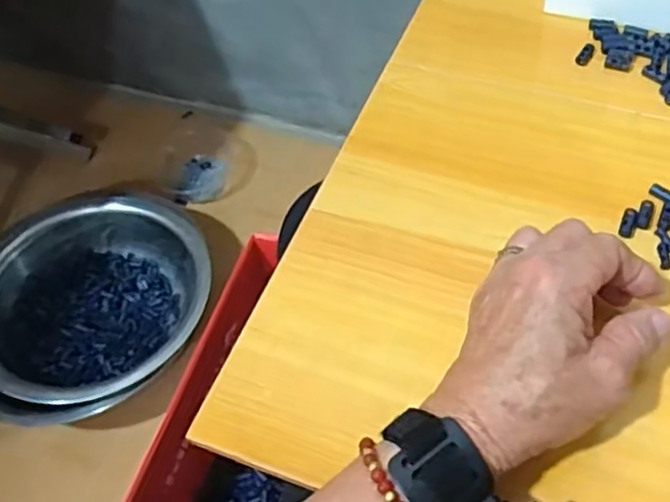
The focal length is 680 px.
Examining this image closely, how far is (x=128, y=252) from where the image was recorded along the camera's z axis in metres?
1.040

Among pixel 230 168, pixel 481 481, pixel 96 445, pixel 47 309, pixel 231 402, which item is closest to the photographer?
pixel 481 481

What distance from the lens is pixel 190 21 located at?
1.151m

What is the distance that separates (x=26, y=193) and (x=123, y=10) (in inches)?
14.10

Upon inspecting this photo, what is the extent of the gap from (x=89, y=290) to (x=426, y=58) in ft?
2.220

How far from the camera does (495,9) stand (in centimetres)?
52.9

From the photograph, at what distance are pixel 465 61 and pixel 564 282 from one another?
255 mm

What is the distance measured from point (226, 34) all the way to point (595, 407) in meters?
0.907

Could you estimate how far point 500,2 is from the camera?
531 millimetres

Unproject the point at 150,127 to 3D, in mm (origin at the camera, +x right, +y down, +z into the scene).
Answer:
(-334, -230, 1282)

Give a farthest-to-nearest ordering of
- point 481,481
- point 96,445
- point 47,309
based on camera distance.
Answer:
point 47,309 → point 96,445 → point 481,481

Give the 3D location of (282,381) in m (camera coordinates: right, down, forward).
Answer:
(-0.028, 0.073, 0.394)

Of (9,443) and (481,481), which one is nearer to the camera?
(481,481)

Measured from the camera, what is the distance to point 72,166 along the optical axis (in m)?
1.247

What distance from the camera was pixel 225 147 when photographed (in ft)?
3.844

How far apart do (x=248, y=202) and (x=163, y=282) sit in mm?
225

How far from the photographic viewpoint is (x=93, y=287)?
1.010 meters

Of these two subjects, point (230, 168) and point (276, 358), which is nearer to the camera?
point (276, 358)

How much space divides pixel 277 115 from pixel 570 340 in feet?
3.092

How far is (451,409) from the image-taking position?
0.993 ft

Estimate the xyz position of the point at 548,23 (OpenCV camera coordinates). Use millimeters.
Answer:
(168, -178, 506)

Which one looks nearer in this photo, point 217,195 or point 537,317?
point 537,317

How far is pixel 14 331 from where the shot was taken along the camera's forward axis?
1.011 m
